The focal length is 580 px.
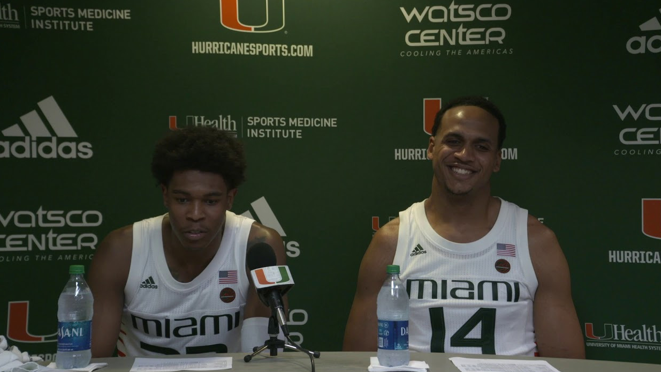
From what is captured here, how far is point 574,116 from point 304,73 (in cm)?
148

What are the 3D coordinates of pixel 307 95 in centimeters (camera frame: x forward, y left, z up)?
(320, 13, 50)

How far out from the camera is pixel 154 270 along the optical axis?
88.4 inches

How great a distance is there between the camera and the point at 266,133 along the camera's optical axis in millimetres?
3181

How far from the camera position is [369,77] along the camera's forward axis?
3.20 m

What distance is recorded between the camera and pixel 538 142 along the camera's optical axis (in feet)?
10.3

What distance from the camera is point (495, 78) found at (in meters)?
3.18

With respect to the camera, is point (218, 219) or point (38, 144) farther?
point (38, 144)

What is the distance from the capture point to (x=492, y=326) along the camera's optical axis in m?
2.22

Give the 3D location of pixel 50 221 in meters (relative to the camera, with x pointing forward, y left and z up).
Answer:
(3.04, 1.47, -0.18)

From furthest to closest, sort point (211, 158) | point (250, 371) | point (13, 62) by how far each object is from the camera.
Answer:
point (13, 62) > point (211, 158) > point (250, 371)

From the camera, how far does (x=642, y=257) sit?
3094mm

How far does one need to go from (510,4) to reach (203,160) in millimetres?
1981

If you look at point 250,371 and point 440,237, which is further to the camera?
point 440,237

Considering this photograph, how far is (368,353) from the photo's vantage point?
5.74ft

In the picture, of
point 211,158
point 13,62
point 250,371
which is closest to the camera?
point 250,371

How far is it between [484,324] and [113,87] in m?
2.21

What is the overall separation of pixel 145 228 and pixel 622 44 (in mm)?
2615

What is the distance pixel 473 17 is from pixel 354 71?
72 centimetres

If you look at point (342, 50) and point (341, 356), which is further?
point (342, 50)

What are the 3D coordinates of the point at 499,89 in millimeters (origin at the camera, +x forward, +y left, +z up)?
(3176, -923, 529)

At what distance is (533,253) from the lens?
7.55ft

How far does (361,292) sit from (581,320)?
1474 millimetres
